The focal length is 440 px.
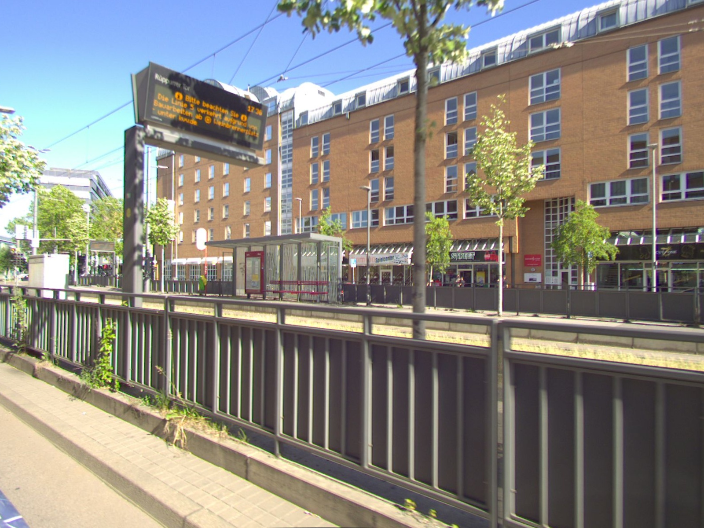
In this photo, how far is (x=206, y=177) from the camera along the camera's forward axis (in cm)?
5890

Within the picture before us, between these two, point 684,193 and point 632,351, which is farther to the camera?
point 684,193

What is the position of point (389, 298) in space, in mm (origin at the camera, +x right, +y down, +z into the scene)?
(1388, 1289, 16878)

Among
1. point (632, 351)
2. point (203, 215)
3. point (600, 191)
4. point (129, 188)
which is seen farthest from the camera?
point (203, 215)

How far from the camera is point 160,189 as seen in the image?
66581mm

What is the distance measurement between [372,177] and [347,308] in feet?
91.6

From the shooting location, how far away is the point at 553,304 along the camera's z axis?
1329cm

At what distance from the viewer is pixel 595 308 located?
1258 cm

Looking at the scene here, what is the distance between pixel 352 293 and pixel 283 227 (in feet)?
109

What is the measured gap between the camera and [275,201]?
1967 inches

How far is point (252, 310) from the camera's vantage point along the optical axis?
54.9 feet

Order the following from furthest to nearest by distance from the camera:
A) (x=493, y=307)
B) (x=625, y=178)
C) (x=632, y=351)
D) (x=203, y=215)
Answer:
(x=203, y=215)
(x=625, y=178)
(x=493, y=307)
(x=632, y=351)

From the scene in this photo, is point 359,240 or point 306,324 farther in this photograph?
point 359,240

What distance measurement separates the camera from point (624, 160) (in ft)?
96.2

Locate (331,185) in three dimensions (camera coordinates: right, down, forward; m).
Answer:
(-2.15, -7.76, 44.72)

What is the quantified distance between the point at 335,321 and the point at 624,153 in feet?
82.5

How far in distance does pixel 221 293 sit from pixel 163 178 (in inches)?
1974

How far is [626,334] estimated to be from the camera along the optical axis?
9337 mm

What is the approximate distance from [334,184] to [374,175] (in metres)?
5.07

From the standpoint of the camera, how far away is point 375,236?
41.2m

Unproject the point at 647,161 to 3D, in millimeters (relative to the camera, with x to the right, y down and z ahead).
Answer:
(19469, -6621, 30334)

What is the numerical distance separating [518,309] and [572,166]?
69.9ft

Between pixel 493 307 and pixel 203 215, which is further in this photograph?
pixel 203 215
